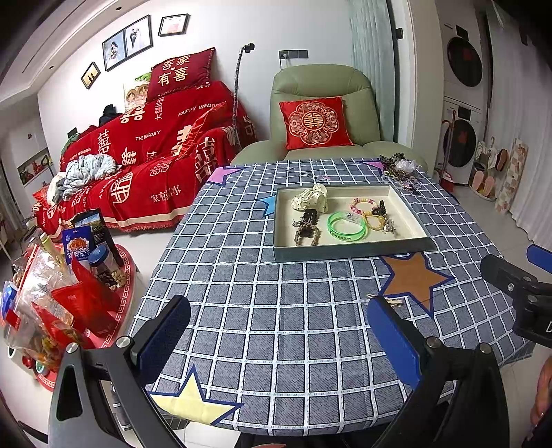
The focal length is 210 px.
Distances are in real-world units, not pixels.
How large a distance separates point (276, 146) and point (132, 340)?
3.969 feet

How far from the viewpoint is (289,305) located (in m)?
0.295

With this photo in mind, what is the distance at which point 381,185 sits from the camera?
47.8cm

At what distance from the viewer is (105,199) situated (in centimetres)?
119.8

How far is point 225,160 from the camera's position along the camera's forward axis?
3.604ft

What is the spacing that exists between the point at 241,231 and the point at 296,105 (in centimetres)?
113.5

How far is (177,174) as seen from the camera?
3.803 feet

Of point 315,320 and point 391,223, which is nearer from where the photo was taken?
point 315,320

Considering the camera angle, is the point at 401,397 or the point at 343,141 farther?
the point at 343,141

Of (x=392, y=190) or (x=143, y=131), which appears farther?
(x=143, y=131)

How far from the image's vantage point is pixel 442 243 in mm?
344

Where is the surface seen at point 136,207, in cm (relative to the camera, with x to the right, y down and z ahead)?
(-100.1, -19.8, 125.6)

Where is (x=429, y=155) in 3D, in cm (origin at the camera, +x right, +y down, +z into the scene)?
(110.9, -58.8, 119.6)

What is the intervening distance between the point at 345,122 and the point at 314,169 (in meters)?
0.821

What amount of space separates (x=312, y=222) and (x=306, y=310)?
0.625 feet

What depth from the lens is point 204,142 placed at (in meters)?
1.029

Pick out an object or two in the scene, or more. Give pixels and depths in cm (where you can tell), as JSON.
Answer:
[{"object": "clip", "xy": [392, 302]}, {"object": "tray", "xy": [345, 253], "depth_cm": 34.3}]

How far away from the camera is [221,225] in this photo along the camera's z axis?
465 mm
